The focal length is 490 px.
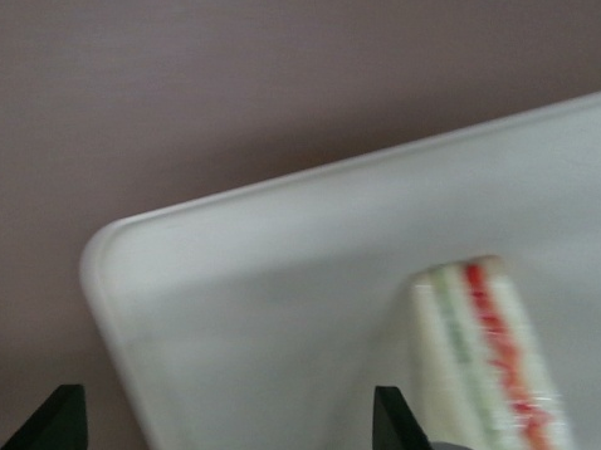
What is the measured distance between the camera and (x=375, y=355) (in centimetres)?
30.0

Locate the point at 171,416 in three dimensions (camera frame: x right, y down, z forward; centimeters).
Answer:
(-8.2, 12.2, 30.3)

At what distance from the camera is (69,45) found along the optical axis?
0.798ft

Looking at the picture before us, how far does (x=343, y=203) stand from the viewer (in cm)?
27.3

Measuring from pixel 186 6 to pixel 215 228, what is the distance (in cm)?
11.5

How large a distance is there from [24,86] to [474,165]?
0.243 metres

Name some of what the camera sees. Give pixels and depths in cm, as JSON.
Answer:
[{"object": "cream tray", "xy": [267, 292], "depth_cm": 28.4}, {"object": "sandwich", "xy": [492, 367], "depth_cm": 22.9}]

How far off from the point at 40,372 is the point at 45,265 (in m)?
0.072

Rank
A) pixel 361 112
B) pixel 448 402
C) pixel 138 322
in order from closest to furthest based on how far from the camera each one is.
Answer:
pixel 448 402 < pixel 361 112 < pixel 138 322

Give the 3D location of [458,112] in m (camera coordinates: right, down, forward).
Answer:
(0.083, -0.059, 0.264)

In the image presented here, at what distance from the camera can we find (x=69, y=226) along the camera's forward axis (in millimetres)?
268

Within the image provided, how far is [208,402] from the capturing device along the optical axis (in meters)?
0.302

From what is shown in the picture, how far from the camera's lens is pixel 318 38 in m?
0.250

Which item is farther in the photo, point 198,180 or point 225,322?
point 225,322

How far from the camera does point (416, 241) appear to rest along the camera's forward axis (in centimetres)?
28.2

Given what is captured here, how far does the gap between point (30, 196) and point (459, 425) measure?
9.86 inches

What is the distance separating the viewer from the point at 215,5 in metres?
0.243

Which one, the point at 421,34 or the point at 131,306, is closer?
the point at 421,34
